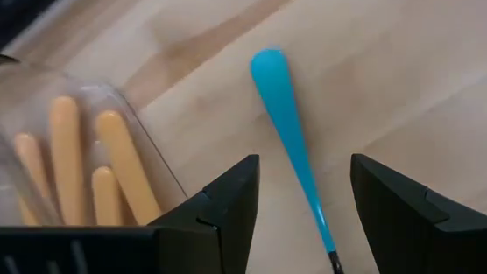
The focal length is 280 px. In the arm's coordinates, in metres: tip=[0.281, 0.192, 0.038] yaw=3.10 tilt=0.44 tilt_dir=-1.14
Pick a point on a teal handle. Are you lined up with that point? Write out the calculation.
Teal handle: at (285, 121)
Going straight down, the gripper lands at: (318, 157)
Gap right in the picture ≈ -0.018 m
Gap up in the picture ≈ 0.019 m
Picture right, in the arm's axes = (cos(yaw), sin(yaw)) = (cos(3.10), sin(3.10)) = (-0.999, 0.042)
Picture up, in the arm's axes = (-sin(yaw), cos(yaw)) = (-0.042, -0.999)
Move = gap right × picture right + gap up × picture up = -0.018 × (-0.999, 0.042) + 0.019 × (-0.042, -0.999) = (0.017, -0.020) m
Target = tip + move = (0.281, 0.192) + (0.017, -0.020) = (0.298, 0.172) m
Distance to move = √(0.017² + (-0.020)²) = 0.026 m
Lined up (within 0.02 m)? 0.026 ≥ 0.02, so no
